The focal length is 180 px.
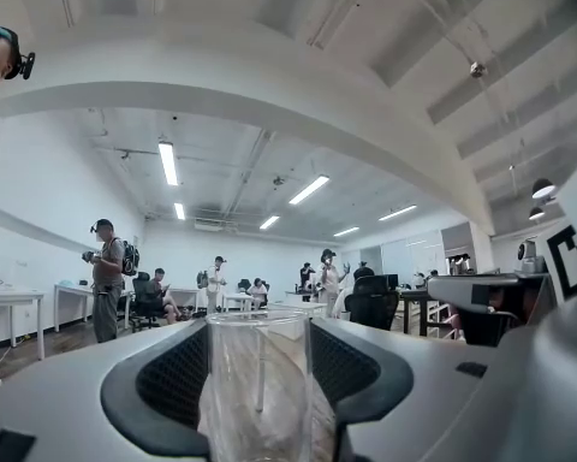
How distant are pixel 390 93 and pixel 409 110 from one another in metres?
0.417

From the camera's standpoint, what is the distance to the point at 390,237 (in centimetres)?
599.4

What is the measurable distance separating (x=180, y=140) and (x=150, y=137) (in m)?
0.542

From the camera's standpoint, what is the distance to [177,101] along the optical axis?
0.835 m

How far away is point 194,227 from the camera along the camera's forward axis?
563.6cm

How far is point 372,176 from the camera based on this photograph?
4.483 m

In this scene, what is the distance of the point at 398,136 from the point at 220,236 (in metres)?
5.658

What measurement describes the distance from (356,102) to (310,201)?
445.5 cm

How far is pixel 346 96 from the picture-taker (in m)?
1.399

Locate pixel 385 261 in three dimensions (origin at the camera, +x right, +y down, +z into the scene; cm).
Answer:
(334.3, 103.7, 600.2)

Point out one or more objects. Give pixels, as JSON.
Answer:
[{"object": "cup", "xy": [260, 408]}]

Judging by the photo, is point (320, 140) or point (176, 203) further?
point (176, 203)

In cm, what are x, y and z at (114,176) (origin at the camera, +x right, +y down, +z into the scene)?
(-365.8, -121.0, 272.5)

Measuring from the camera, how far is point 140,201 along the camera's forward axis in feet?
13.278

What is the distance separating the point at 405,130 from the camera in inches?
71.26

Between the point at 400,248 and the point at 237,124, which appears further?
the point at 400,248

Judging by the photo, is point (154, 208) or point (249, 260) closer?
point (154, 208)

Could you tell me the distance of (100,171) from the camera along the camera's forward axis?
7.131 feet
